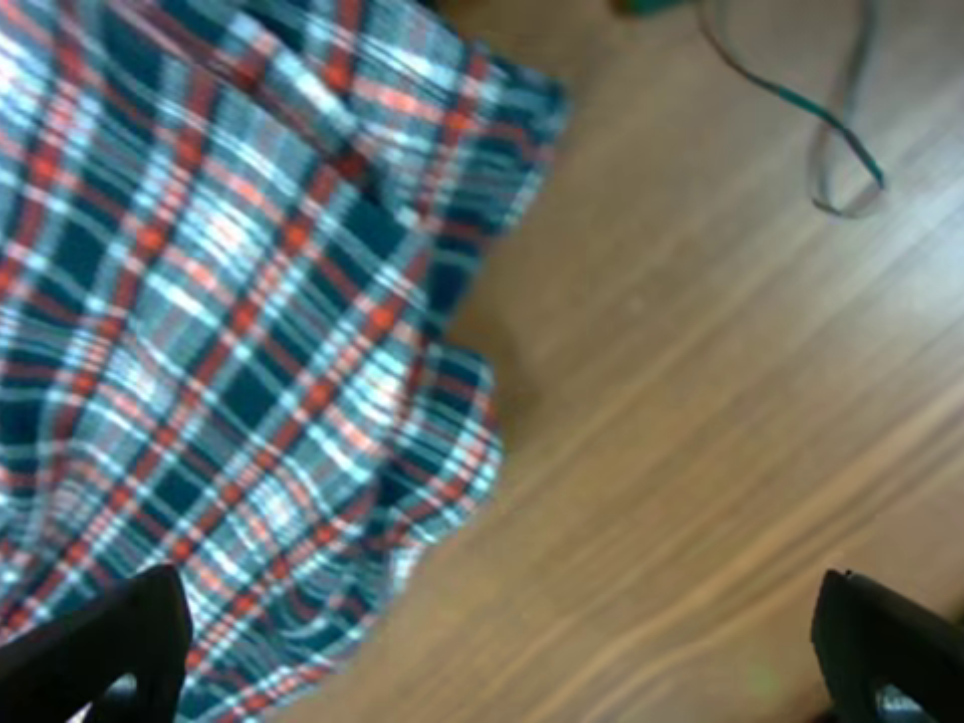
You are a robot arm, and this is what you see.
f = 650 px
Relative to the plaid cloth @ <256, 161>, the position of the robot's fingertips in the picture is lower.
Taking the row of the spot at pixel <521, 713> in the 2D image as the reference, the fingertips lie above it.
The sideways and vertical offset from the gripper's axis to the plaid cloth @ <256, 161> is 7.5 cm to the left and 4.6 cm up.
